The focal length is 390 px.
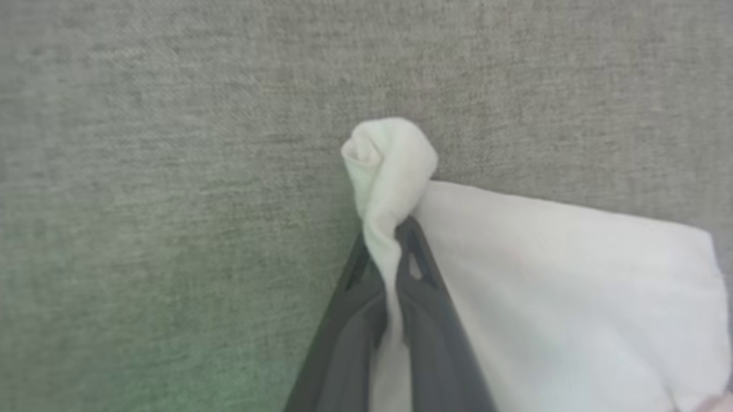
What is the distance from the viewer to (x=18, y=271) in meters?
0.088

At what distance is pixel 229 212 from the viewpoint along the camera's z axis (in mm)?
90

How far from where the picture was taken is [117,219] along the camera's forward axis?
0.289 ft

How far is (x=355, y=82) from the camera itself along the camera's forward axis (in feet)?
0.293

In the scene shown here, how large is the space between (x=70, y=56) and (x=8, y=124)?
0.73 inches

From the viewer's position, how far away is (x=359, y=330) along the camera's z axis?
2.78 inches

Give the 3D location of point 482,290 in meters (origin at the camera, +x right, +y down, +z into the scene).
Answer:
(0.028, 0.020, 0.092)

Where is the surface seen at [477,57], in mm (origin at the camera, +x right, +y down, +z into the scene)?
(26, -36, 91)

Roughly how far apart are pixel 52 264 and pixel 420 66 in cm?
9.0

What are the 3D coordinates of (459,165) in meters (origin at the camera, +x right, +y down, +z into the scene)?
(0.022, -0.010, 0.093)

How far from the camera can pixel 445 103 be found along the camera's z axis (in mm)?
91

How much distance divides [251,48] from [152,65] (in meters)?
0.020

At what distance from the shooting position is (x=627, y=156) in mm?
97

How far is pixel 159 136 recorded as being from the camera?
3.43 inches

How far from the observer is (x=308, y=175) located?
90 millimetres

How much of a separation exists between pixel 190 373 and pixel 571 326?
0.091 m

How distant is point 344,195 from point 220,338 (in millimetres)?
43

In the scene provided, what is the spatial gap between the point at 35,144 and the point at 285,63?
0.053 m
